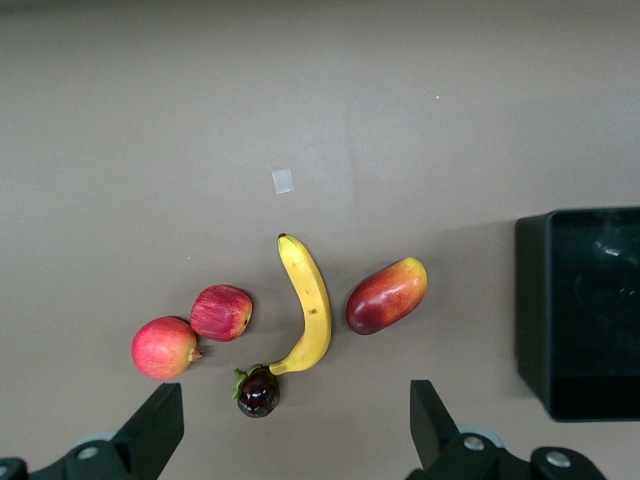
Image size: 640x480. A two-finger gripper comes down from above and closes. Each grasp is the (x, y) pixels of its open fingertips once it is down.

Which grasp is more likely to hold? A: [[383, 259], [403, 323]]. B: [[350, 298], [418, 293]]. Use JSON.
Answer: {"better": "A", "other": "slips"}

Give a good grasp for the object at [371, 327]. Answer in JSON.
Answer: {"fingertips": [[365, 268], [403, 323]]}

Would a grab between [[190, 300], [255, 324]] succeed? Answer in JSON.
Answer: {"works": true}

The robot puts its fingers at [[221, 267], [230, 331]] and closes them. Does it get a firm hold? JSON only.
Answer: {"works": false, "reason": "finger_hits_object"}

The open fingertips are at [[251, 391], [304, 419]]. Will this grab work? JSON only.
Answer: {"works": false, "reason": "finger_hits_object"}

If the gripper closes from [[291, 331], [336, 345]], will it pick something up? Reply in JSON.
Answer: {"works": true}

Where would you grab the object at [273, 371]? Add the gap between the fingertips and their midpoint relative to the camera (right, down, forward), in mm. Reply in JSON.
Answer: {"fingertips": [[295, 327], [336, 339]], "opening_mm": 58, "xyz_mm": [-10, 123, 532]}

